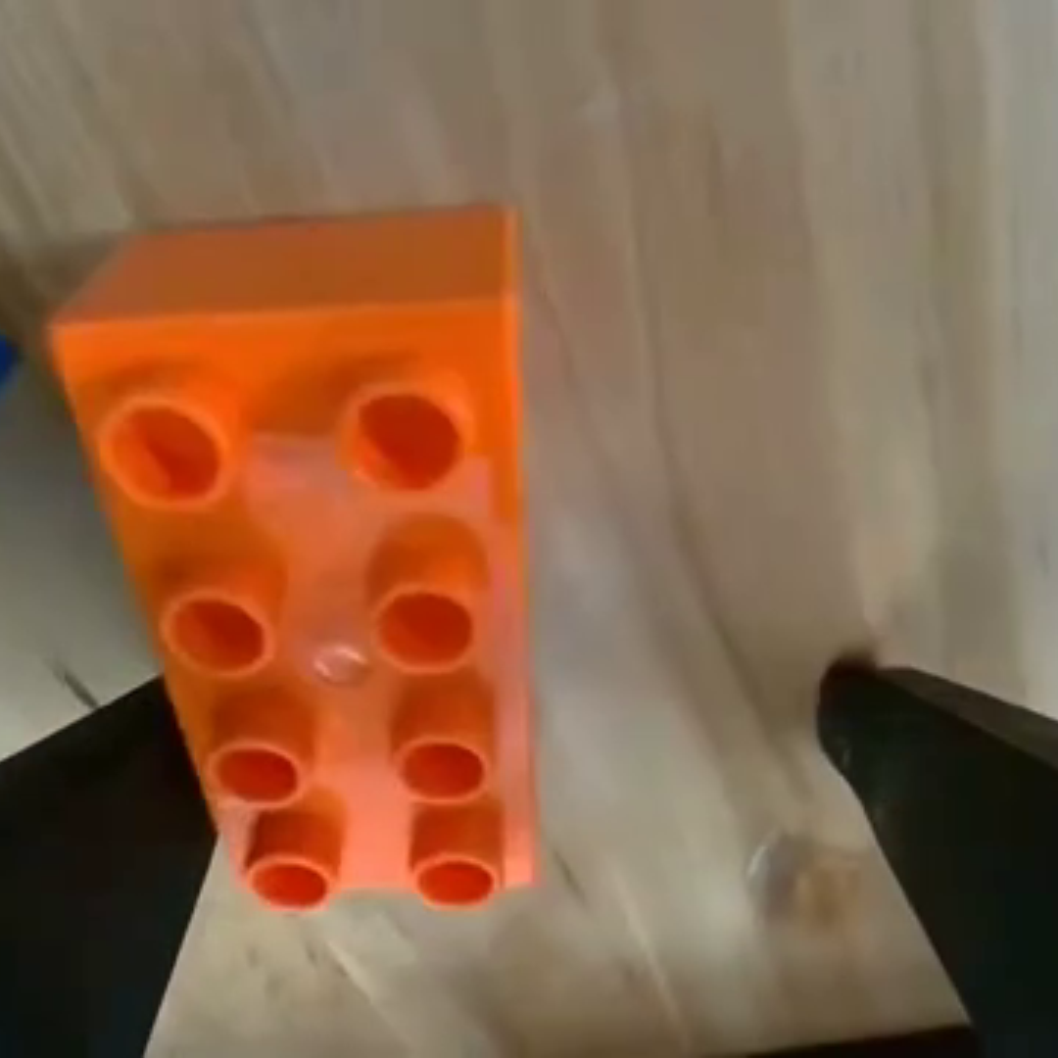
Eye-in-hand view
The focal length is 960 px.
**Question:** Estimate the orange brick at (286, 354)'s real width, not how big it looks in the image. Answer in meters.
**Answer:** ~0.031 m.

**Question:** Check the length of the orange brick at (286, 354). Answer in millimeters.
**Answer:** ~64 mm.

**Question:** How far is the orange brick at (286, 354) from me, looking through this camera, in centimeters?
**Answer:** ~6.7 cm.

